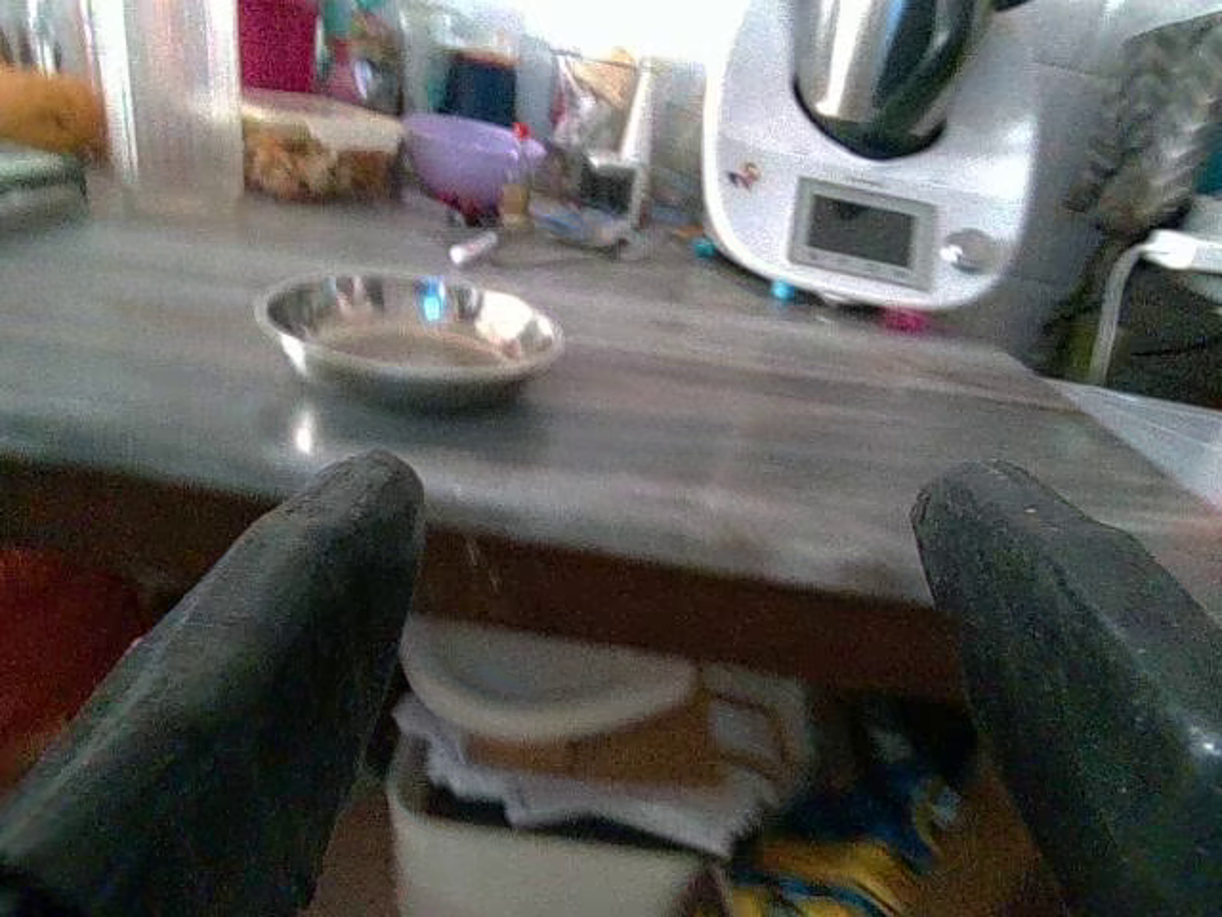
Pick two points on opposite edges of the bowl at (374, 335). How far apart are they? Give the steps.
Real size ≈ 12.4 cm
Opposite edges: (258, 321), (557, 358)
Size in pixels = sqrt((557 - 258)^2 + (358 - 321)^2) = 301 px
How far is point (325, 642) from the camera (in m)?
0.07
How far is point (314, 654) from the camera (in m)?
0.07
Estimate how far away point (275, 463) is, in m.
0.28
